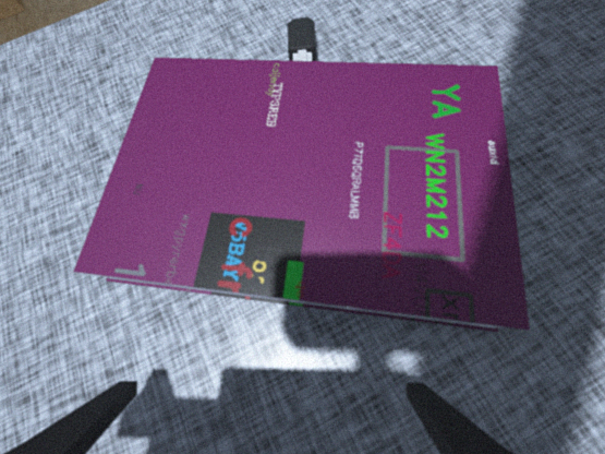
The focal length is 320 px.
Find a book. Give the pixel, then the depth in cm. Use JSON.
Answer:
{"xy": [318, 190], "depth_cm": 15.0}

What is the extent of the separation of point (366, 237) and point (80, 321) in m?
0.150

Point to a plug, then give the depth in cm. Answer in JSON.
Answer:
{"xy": [302, 39], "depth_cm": 19.7}

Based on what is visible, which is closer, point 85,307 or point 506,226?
point 506,226

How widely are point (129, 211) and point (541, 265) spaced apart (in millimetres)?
200

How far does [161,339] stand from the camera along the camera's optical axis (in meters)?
0.155

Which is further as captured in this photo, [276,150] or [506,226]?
[276,150]

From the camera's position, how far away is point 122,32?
0.232 metres

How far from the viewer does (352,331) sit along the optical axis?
0.152 meters

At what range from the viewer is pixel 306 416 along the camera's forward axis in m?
0.141

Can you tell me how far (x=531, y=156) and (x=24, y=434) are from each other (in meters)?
0.287

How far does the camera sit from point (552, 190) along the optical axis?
0.169m

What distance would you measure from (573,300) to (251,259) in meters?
0.148

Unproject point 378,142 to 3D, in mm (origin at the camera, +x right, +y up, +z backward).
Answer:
(37, 42, -157)

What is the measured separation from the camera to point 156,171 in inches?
6.27

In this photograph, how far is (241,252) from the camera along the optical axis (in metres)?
0.142

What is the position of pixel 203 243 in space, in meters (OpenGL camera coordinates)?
(-0.046, -0.008, -0.145)

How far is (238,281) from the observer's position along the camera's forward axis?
0.138m
